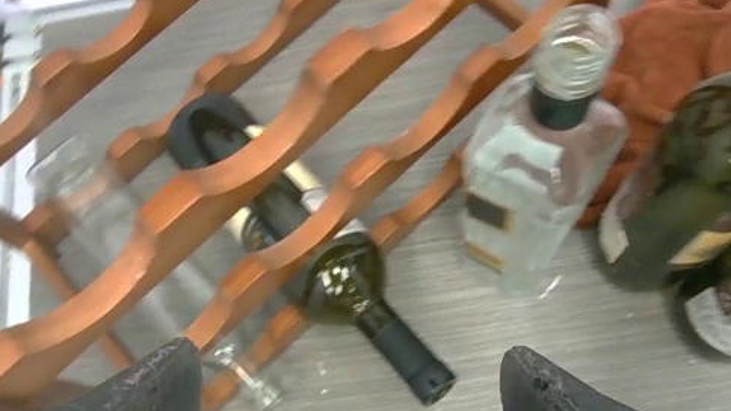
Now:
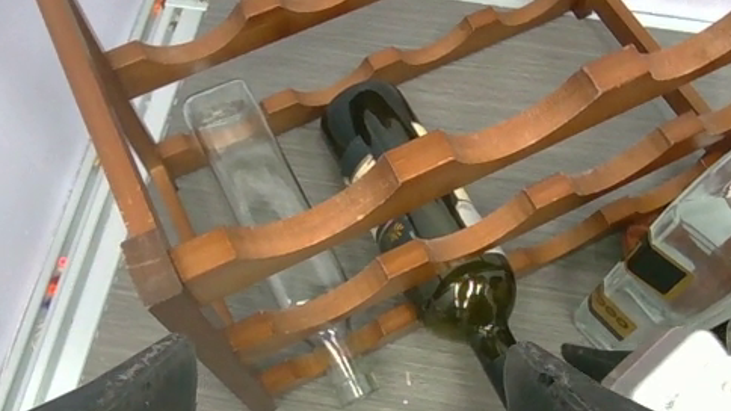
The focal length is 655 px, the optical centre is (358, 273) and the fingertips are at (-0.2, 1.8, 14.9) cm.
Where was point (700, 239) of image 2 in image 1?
[504, 177]
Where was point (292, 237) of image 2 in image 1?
[84, 314]
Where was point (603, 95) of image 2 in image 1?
[333, 85]
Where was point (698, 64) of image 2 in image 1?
[434, 16]
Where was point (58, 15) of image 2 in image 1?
out of view
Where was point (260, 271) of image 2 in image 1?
[67, 354]
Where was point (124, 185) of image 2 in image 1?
out of view
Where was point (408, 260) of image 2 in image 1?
[247, 277]
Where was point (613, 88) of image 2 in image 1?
[340, 75]
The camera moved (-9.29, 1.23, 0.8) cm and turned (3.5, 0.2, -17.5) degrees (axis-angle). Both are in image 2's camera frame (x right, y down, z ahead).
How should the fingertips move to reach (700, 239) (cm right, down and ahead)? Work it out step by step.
In image 1: (504, 177)
Lens distortion: small
Without the rotation = (504, 177) rotated by (-3.5, -0.2, 17.5) degrees = (517, 265)
Parallax in x = 517 − 700 = -183 px
Pixels from centre = 517 − 358 = 159 px
Depth = (focal length × move right − pixels from centre × move ahead) / parallax = (655 × (-9.29) − 159 × 0.8) / (-183) = (-6084.95 − 127.2) / (-183) = -6212.15 / (-183) = 33.9 cm
Right of the camera = (x − centre x) × depth / focal length = (700 − 358) × 33.9 / 655 = 17.7 cm
Down from the camera = (y − centre y) × depth / focal length = (239 − 273) × 33.9 / 655 = -1.8 cm
Offset = (right, down, depth) − fingertips = (17.7, -1.8, 33.9) − (-0.2, 1.8, 14.9) = (17.9, -3.6, 19.0) cm
Between the fingers? no
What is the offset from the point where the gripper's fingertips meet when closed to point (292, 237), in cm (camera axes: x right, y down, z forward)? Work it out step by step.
In image 1: (84, 314)
Lens distortion: small
Without the rotation = (84, 314) rotated by (-3.5, -0.2, 17.5) degrees = (75, 269)
Parallax in x = 75 − 292 = -217 px
Pixels from centre = 75 − 358 = -283 px
Depth = (focal length × move right − pixels from centre × move ahead) / parallax = (655 × (-9.29) − (-283) × 0.8) / (-217) = (-6084.95 − (-226.4)) / (-217) = -5858.55 / (-217) = 27.0 cm
Right of the camera = (x − centre x) × depth / focal length = (292 − 358) × 27.0 / 655 = -2.7 cm
Down from the camera = (y − centre y) × depth / focal length = (237 − 273) × 27.0 / 655 = -1.5 cm
Offset = (right, down, depth) − fingertips = (-2.7, -1.5, 27.0) − (-0.2, 1.8, 14.9) = (-2.5, -3.3, 12.1) cm
Between the fingers? no
